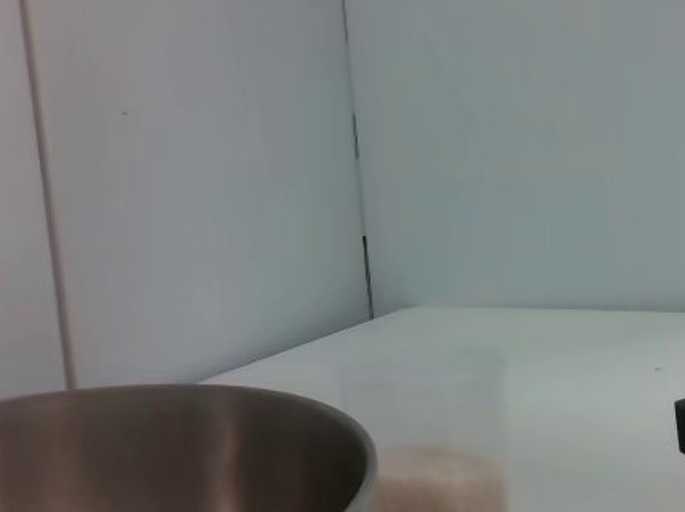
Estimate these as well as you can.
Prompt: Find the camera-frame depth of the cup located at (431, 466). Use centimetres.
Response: about 36.8 cm

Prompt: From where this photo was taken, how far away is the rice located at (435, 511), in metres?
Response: about 0.371 m

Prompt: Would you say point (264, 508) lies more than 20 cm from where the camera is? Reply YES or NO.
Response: YES

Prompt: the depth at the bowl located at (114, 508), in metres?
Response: about 0.329 m

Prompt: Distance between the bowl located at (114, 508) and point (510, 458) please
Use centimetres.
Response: about 24.1 cm

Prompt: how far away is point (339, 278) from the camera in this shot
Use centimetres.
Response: about 94.5 cm

